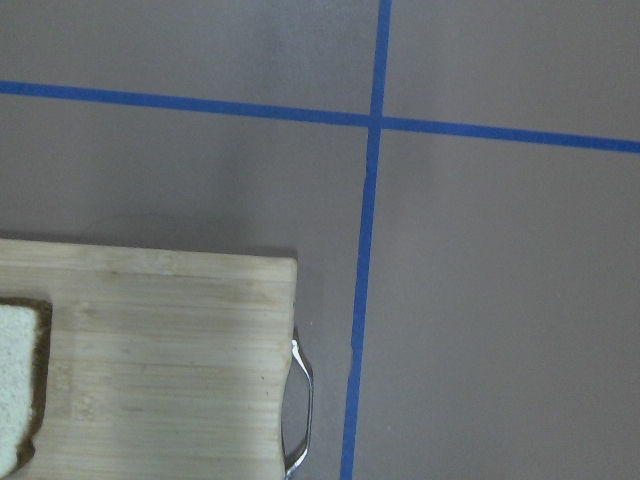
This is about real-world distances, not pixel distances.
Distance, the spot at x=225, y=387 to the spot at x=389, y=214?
about 18.9 centimeters
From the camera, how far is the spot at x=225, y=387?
about 35.6 centimeters
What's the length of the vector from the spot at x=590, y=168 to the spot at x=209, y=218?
about 32.0 centimeters
